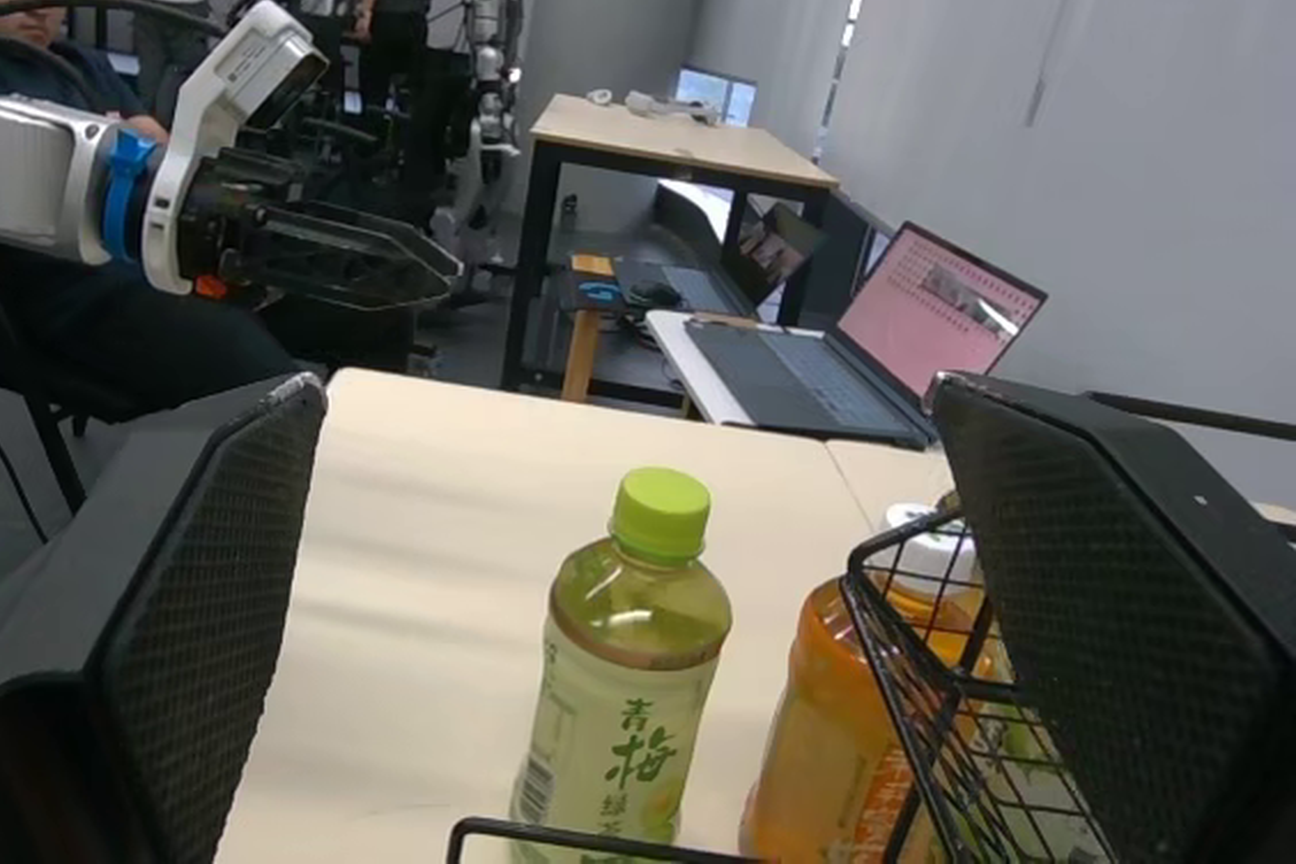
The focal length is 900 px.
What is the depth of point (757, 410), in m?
1.066
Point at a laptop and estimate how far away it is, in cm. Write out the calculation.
Position in the image: (936, 311)
Edges: (748, 412), (1025, 284)
Size in the image = sqrt((1025 - 748)^2 + (412 - 284)^2) = 305 px
Real size: about 36.6 cm
Distance from the camera = focal length * real size / size in the image = 900 * 36.6 / 305 = 108.0 cm
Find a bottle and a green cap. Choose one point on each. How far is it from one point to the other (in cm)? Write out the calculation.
Bottle: at (639, 621), depth: about 29.4 cm
Green cap: at (660, 513), depth: about 29.4 cm
Difference across the image: about 3.6 cm
Depth difference = 29.4 - 29.4 = 0.0 cm
Total distance = sqrt(difference across the image^2 + depth difference^2) = sqrt(3.6^2 + 0.0^2) = 3.6 cm
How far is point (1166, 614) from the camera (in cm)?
6.6
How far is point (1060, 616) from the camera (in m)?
0.079
